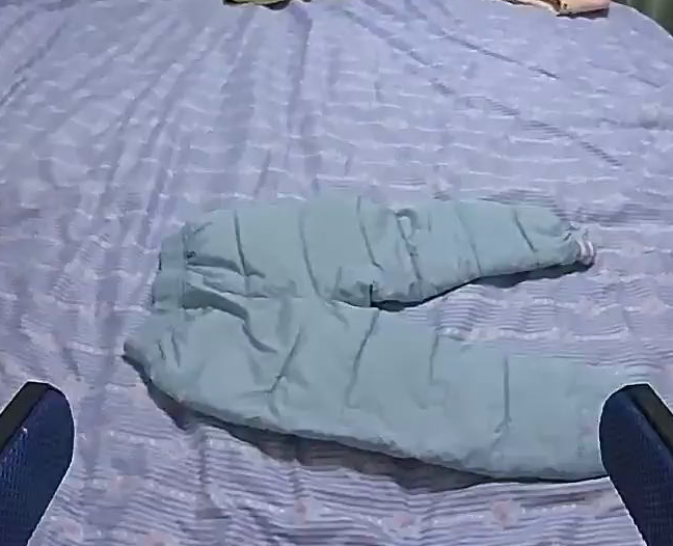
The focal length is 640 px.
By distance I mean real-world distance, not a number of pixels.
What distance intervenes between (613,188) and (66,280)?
74.2 cm

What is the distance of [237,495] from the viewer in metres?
0.521

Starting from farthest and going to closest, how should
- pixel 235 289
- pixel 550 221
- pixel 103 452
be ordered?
pixel 550 221 → pixel 235 289 → pixel 103 452

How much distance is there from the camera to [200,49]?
113.8cm

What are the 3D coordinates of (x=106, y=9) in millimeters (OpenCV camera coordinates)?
(-546, -610, 1348)

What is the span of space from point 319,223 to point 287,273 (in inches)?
3.39

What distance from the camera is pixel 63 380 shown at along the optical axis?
604mm

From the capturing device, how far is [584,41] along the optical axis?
1.316 metres

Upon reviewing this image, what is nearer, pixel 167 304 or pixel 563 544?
pixel 563 544

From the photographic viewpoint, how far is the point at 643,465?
95 mm

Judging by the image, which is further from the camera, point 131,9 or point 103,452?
point 131,9

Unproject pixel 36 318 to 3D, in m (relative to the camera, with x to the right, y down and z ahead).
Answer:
(-0.332, 0.056, 0.658)

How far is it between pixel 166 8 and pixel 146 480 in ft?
3.814

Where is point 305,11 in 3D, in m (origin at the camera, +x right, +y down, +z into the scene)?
(-0.066, -0.559, 1.295)

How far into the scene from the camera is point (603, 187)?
863 millimetres

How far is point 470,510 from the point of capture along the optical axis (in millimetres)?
513

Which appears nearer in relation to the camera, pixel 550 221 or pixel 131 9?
pixel 550 221

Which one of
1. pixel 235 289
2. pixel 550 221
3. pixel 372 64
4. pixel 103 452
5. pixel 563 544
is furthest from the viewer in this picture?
pixel 372 64

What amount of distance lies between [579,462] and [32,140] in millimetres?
859

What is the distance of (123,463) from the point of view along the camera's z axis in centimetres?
54.0

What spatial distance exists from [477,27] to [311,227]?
2.739ft

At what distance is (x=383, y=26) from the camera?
4.061 feet

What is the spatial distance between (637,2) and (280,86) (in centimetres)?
198.8
